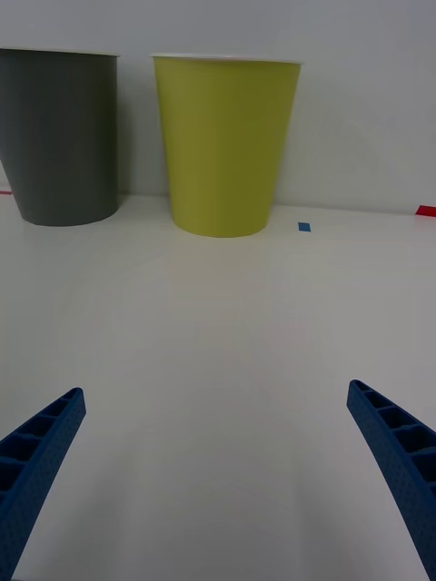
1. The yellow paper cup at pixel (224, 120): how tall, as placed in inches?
8.9
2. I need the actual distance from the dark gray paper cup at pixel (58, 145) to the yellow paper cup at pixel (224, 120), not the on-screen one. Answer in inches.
9.2
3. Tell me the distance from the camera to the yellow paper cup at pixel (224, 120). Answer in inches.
17.5
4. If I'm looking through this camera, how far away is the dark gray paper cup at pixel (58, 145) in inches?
19.2
